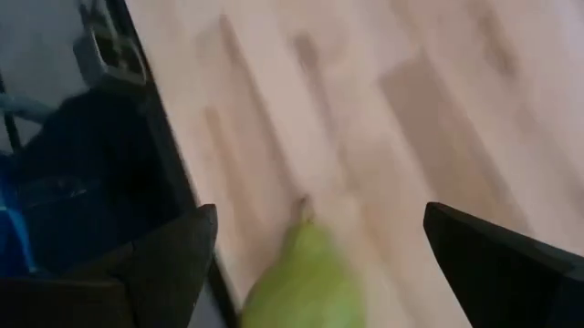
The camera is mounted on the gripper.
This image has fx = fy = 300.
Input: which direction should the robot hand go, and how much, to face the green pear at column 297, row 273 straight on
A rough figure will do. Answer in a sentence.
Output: The gripper is lined up with the green pear at column 297, row 273 once it moves 0.01 metres to the left and 0.11 metres down.
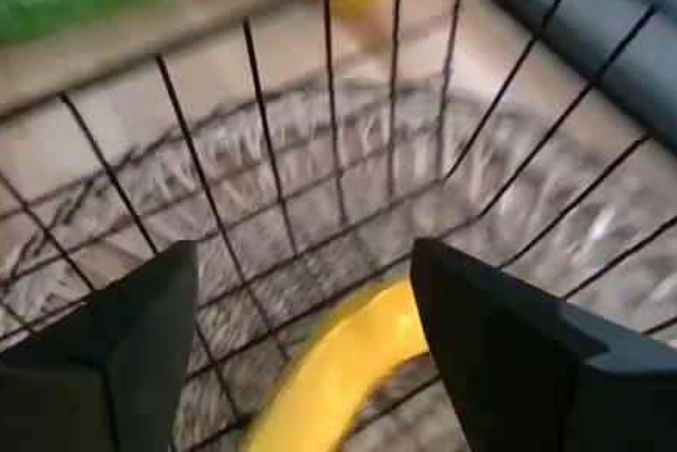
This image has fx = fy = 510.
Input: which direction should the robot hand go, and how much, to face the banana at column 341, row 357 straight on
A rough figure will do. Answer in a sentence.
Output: The gripper is lined up with the banana at column 341, row 357 once it moves 0.02 metres to the right and 0.06 metres down.
